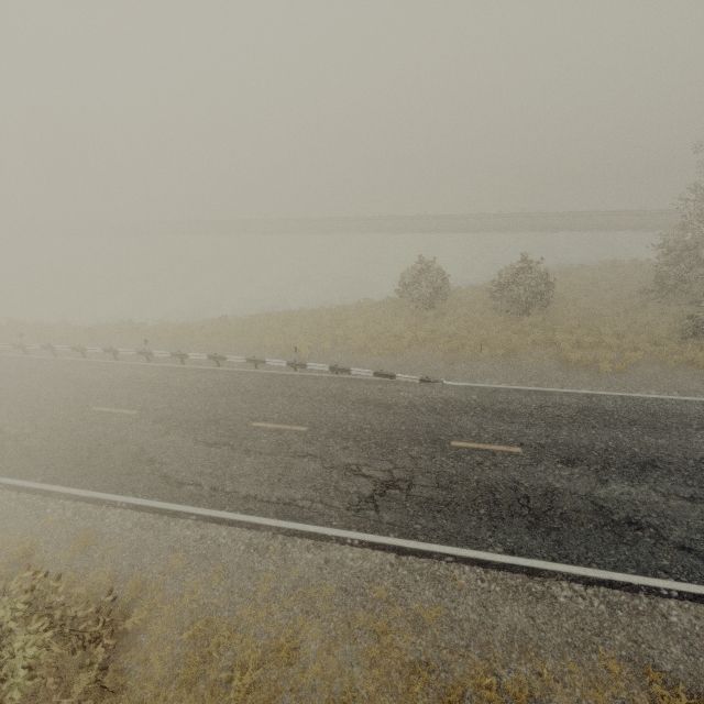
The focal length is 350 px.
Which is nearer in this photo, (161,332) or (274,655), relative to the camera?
(274,655)

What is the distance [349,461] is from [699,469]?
34.6 ft

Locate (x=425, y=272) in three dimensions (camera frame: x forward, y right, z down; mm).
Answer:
(21078, 4380, -4776)

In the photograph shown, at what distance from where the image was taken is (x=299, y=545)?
9633 mm

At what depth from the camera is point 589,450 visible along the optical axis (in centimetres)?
1139

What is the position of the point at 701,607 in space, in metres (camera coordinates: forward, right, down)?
(7.82, 7.76, 5.68)

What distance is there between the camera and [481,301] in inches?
854

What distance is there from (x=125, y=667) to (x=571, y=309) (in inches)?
923

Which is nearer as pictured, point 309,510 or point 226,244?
point 309,510

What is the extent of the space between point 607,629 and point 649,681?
0.90 m

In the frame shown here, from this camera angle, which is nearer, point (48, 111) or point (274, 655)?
point (274, 655)

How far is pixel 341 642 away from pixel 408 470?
4.81 metres

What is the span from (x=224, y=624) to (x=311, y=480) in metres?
4.23

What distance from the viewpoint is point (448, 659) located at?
7.38 meters

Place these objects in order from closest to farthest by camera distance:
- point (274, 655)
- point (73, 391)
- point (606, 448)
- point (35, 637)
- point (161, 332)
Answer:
point (35, 637) → point (274, 655) → point (606, 448) → point (73, 391) → point (161, 332)

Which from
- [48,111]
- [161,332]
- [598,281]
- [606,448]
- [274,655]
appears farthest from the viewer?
[48,111]

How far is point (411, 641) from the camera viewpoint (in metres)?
7.66

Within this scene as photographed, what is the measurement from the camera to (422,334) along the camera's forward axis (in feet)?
60.1

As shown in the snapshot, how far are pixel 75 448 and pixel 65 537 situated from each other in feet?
12.6

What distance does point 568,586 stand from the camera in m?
8.34

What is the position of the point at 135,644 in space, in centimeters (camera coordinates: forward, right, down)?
(800, -491, 663)

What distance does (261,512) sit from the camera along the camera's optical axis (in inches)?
410
